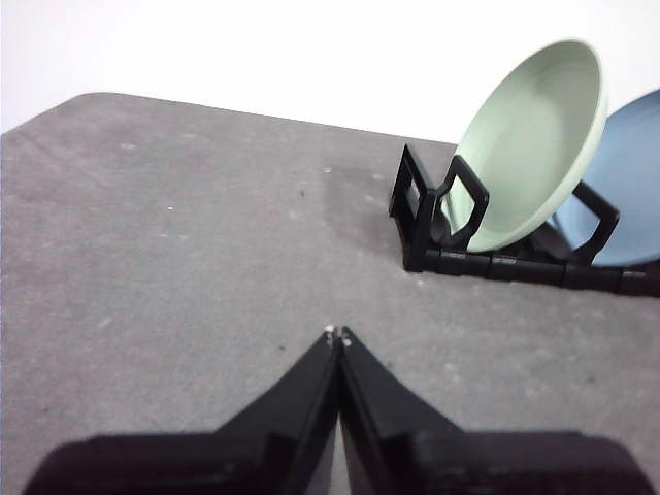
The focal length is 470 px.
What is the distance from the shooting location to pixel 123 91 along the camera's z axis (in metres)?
0.735

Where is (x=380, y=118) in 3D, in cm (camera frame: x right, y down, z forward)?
(6.9, -21.4, 76.9)

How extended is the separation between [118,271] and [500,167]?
366 millimetres

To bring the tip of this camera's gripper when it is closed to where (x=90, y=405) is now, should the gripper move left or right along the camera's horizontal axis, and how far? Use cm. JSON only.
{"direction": "left", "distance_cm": 13.1}

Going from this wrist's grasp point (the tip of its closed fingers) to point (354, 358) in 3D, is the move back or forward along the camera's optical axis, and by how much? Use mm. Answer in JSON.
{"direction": "back", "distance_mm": 23}

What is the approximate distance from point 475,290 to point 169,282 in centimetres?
25.3

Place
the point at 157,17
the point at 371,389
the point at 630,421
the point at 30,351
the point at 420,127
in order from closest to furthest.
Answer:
the point at 371,389 → the point at 30,351 → the point at 630,421 → the point at 157,17 → the point at 420,127

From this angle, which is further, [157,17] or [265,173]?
[157,17]

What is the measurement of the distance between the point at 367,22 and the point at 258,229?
427mm

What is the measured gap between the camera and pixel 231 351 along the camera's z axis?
0.980ft

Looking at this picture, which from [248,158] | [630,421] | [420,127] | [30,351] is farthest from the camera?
[420,127]

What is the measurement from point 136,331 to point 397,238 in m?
0.259

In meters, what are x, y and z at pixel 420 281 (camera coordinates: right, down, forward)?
(0.071, 0.028, 0.406)

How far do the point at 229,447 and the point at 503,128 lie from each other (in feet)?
1.626

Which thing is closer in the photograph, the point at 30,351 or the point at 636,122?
the point at 30,351

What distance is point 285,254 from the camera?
40.8 cm

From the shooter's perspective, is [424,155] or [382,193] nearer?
[382,193]

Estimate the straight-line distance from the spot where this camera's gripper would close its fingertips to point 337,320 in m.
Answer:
0.211

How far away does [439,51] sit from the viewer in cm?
71.8

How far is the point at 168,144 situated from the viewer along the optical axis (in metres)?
0.580

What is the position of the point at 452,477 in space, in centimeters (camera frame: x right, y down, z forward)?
(1.3, 2.5, 5.2)

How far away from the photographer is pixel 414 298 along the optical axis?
382 millimetres

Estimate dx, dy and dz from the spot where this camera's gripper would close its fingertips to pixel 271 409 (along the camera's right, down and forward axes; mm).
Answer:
(-12, 3, -46)

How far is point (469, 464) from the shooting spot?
0.053 meters

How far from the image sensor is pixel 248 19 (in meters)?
0.690

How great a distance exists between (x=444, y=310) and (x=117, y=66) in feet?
2.081

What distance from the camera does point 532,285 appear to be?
431mm
